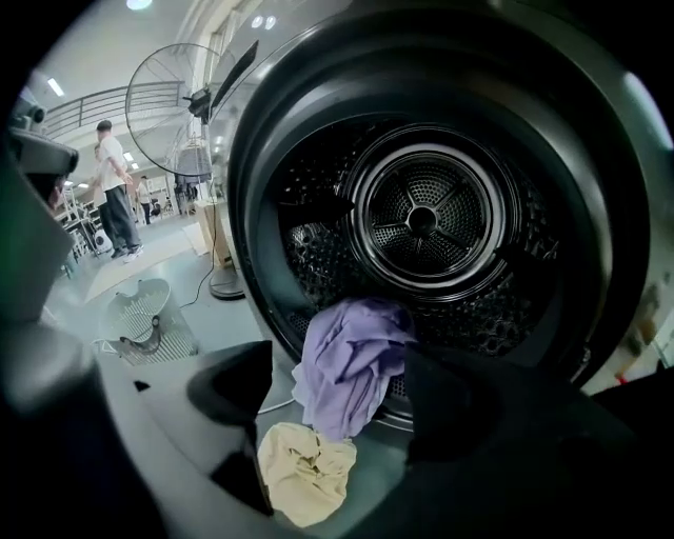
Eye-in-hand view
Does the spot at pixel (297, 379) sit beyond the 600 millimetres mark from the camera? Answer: No.
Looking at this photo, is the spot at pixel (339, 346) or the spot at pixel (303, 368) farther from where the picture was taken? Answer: The spot at pixel (303, 368).
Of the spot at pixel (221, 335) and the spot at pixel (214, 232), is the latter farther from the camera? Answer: Yes.
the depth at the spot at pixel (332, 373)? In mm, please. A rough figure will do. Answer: ~223 millimetres.
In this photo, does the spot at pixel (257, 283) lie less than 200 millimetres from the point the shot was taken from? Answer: No.
